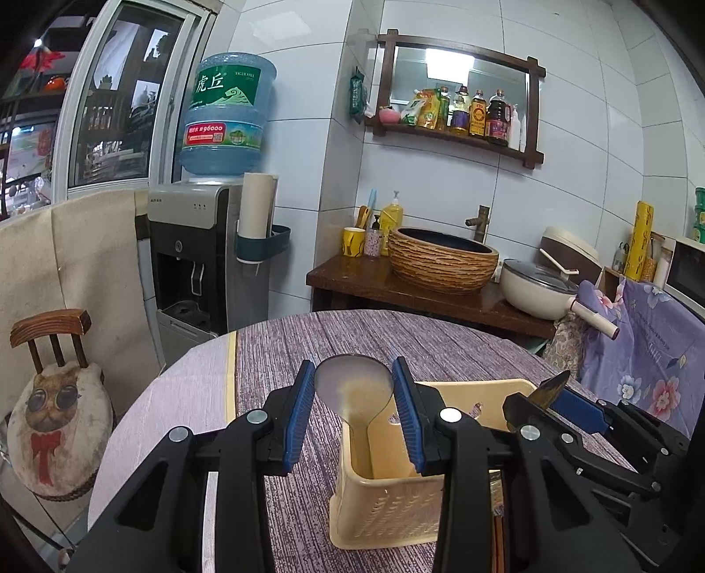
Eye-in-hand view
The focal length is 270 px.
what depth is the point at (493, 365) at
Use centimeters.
~45.1 cm

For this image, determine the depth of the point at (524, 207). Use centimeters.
~95.1 cm

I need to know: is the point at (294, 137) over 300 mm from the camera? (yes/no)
Yes

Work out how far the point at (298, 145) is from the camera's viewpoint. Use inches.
~28.9 in

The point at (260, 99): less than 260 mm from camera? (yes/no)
No

